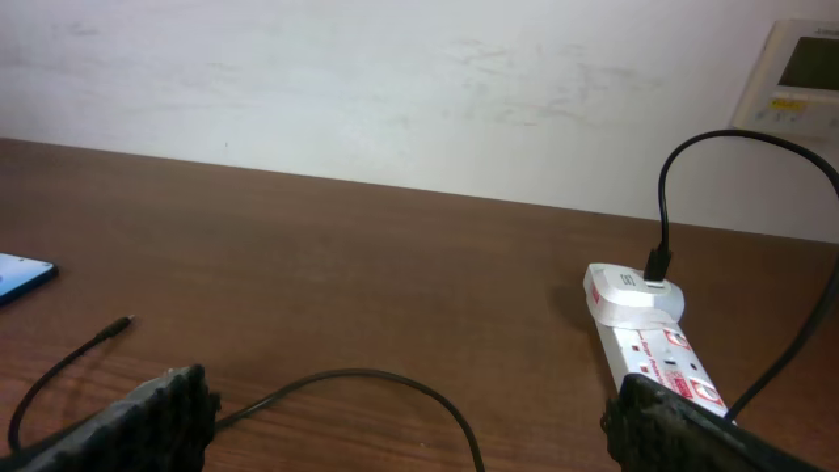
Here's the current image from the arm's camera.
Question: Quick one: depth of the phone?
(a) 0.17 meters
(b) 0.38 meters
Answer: (b) 0.38 meters

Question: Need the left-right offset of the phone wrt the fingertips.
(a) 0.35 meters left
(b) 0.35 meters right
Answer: (a) 0.35 meters left

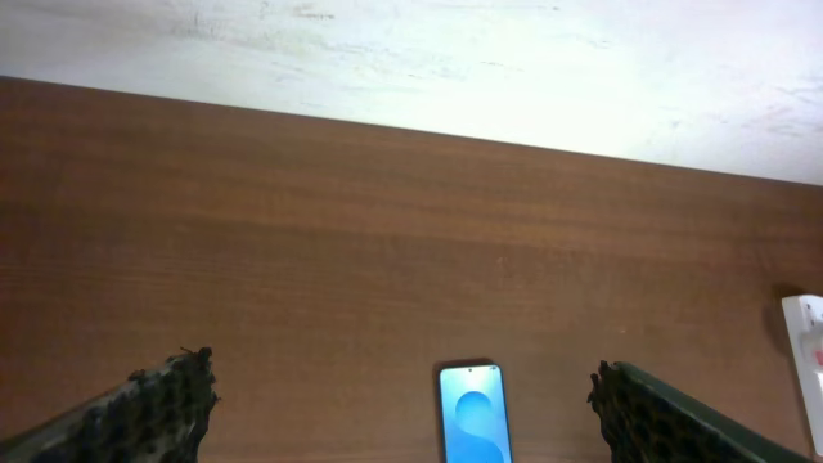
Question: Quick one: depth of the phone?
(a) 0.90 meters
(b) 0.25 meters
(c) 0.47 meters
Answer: (c) 0.47 meters

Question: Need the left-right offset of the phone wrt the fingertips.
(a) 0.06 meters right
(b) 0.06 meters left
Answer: (a) 0.06 meters right

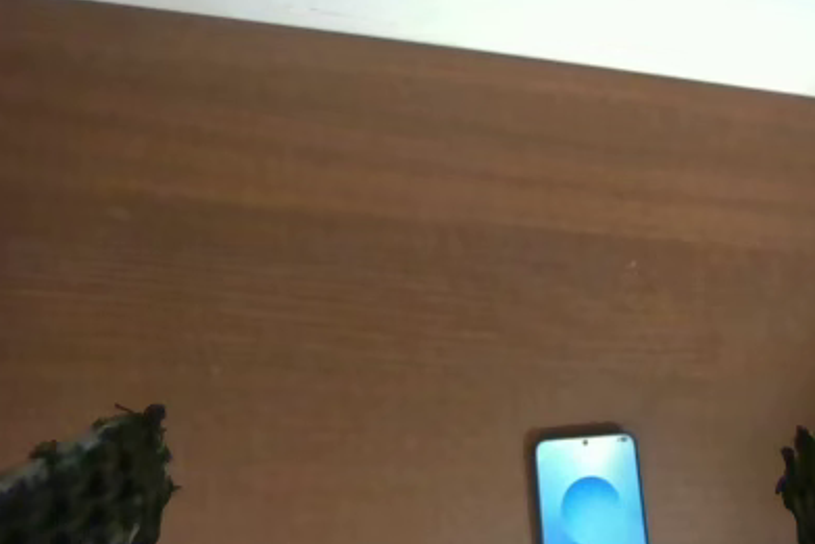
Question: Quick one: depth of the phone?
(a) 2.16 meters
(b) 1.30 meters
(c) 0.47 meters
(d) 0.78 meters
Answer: (c) 0.47 meters

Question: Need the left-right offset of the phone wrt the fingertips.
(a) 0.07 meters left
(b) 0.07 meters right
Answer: (b) 0.07 meters right

